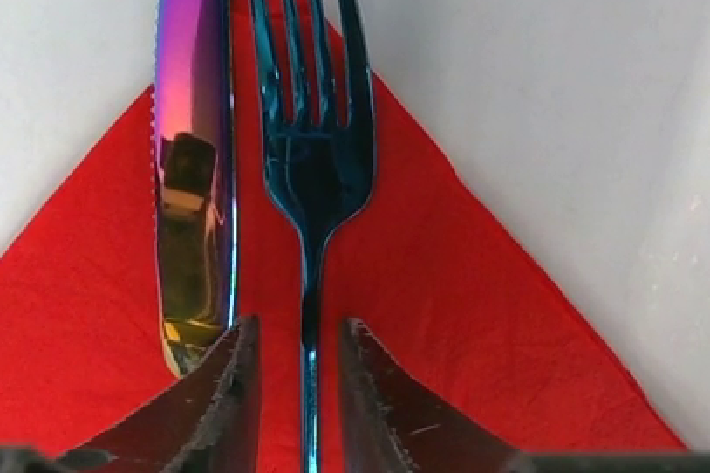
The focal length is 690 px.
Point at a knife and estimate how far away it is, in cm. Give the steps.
Pixel: (194, 109)
Edges: (154, 105), (231, 103)
Size in the image = sqrt((231 - 154)**2 + (105 - 103)**2) = 77 px
Real size ~ 1.6 cm
Depth = focal length * real size / size in the image = 690 * 1.6 / 77 = 14.3 cm
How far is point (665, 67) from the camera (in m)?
0.123
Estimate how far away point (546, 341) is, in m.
0.143
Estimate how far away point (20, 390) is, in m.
0.188
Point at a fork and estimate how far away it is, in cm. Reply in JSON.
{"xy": [318, 157], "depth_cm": 13.9}
